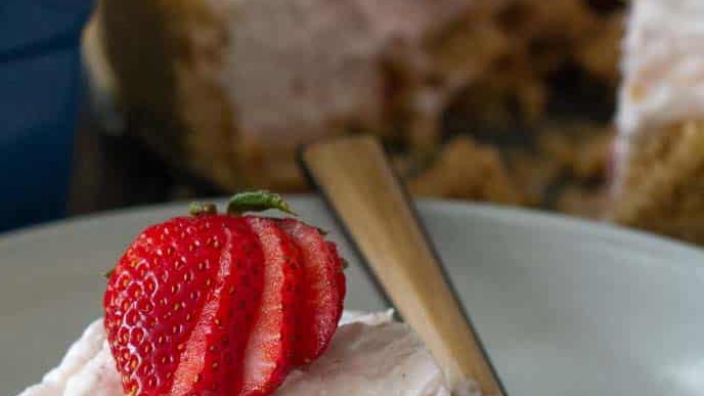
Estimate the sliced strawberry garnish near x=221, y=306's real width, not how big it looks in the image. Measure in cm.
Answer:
Approximately 4.0cm.
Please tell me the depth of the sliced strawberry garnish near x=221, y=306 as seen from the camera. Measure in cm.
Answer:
Approximately 53.4cm.
